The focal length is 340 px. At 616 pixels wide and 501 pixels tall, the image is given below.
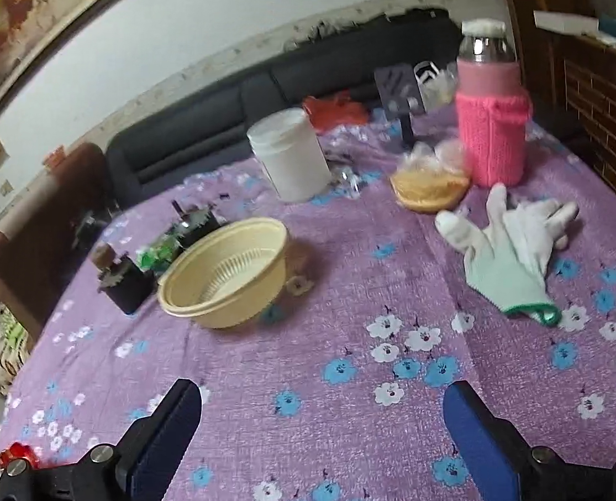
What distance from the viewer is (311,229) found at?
39.7cm

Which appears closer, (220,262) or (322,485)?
(322,485)

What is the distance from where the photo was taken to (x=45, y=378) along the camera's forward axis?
14.61 inches

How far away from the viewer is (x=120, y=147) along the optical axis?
146.4 centimetres

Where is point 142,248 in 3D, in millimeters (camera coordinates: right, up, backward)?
(-289, 10, -543)

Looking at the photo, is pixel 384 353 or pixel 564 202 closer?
pixel 384 353

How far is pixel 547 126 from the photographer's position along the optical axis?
83.9 cm

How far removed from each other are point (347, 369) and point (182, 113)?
4.827ft

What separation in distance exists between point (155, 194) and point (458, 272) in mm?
1466

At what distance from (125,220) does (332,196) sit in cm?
49.1

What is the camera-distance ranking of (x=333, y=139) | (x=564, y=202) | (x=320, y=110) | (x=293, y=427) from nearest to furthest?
(x=293, y=427), (x=564, y=202), (x=333, y=139), (x=320, y=110)

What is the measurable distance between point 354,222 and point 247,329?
171 mm

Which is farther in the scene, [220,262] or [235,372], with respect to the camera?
[220,262]

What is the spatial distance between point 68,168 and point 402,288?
1787mm

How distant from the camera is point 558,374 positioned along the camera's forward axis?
0.178 m

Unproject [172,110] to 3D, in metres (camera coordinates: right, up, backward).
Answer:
(-0.635, 0.668, -1.412)

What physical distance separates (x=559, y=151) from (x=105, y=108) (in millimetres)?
1990

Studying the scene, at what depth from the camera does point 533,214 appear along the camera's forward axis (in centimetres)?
25.2

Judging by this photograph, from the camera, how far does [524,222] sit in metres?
0.256

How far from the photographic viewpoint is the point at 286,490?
7.48 inches

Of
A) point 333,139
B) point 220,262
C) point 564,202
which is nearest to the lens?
point 564,202

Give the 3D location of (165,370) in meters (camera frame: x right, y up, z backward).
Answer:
(-0.148, -0.120, -0.311)

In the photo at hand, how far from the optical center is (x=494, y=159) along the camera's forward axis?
0.314 m
